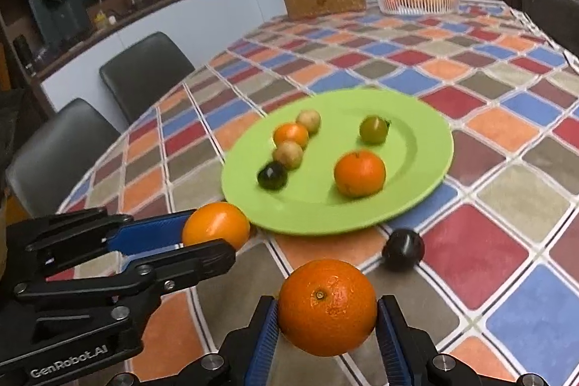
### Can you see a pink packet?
nope

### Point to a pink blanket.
not found

